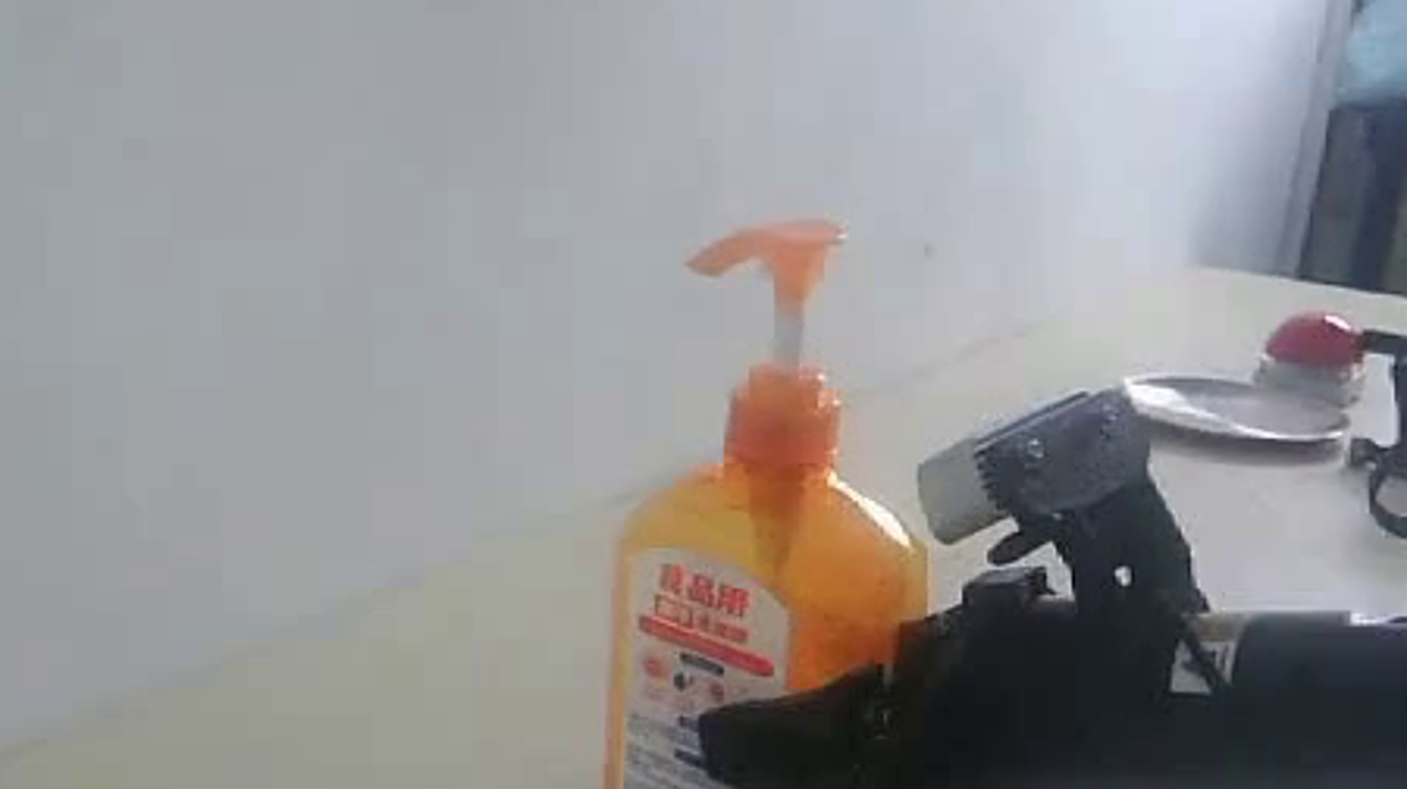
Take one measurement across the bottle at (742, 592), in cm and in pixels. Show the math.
True size ≈ 9.6 cm
Opposite edges: (618, 577), (920, 614)
Size in pixels = √((920 − 618)² + (614 − 577)²) = 304 px
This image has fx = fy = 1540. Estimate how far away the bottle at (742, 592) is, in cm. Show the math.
Distance = focal length × true size ÷ size in pixels = 1540 × 9.6 ÷ 304 = 48.6 cm
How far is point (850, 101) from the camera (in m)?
1.015
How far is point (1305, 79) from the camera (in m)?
1.697
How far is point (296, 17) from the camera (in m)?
0.657
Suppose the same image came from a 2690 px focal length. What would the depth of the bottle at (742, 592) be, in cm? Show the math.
Distance = focal length × true size ÷ size in pixels = 2690 × 9.6 ÷ 304 = 84.9 cm
